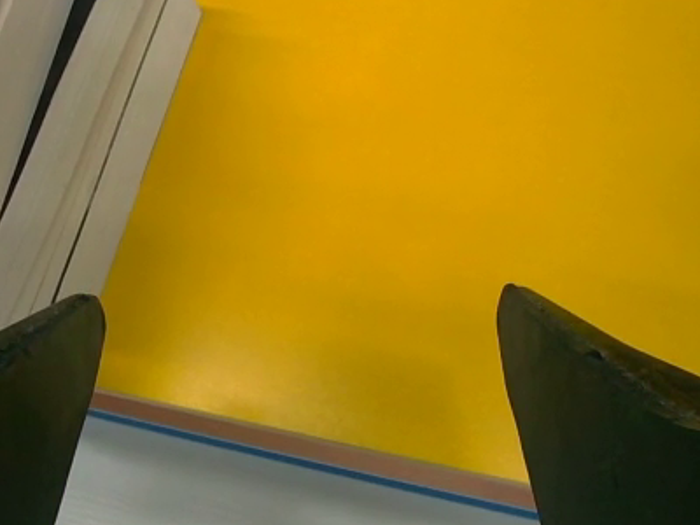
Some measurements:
[request] Between the bare yellow board located at (492, 177) and the spot at (616, 354), which is further from where the shot was taken?
[reply] the bare yellow board located at (492, 177)
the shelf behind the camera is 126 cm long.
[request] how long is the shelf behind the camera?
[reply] 126 cm
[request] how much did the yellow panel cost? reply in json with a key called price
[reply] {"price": "can't tell from the photo"}
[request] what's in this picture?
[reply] a close-up of a flat yellow surface with a brown and blue edge, some pale wood-like strips at the upper left, and two dark gripper fingers at the sides.
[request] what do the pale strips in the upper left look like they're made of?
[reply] they look like wood.
[request] distance camera the spot at (266, 410)
(Unit: centimetres)
[reply] 21.5 cm
